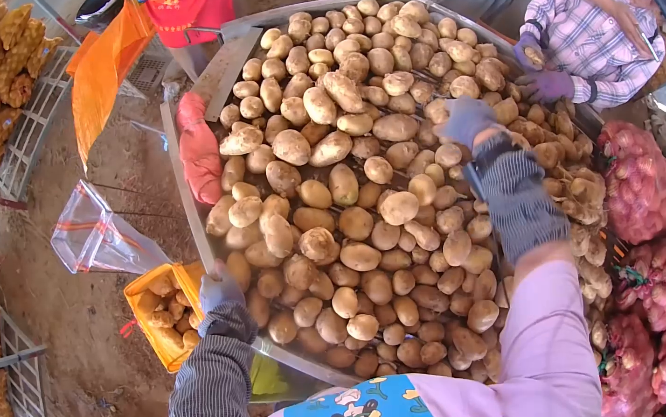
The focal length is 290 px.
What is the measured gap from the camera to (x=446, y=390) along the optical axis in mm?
252

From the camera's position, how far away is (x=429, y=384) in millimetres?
273

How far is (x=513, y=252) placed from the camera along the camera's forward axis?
1.080 ft

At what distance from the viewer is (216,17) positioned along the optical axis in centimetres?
82.0

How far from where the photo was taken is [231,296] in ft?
1.561

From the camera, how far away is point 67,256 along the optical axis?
64.9cm

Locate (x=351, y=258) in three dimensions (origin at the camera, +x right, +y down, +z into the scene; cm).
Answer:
(3.5, 9.2, 52.9)

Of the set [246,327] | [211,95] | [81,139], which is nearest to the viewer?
[246,327]

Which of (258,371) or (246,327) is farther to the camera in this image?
(258,371)

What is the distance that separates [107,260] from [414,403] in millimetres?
1037

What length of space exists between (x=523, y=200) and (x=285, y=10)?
70.0 centimetres

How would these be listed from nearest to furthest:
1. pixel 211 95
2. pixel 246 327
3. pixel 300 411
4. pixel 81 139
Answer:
pixel 300 411 < pixel 246 327 < pixel 211 95 < pixel 81 139

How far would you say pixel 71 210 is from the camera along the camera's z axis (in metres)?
0.702

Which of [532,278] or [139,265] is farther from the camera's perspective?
[139,265]

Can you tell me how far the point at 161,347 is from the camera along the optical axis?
67.5 cm

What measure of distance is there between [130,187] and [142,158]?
0.574 feet

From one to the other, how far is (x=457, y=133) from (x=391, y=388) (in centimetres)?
39.7

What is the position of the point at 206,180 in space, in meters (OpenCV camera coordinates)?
(-0.252, -0.057, 0.536)

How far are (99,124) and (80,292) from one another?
1162 millimetres

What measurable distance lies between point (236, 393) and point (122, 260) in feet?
2.632

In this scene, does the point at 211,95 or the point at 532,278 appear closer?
the point at 532,278

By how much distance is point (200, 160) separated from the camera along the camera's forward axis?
1.791 ft

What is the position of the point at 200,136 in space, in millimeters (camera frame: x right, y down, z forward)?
(-286, -159, 563)
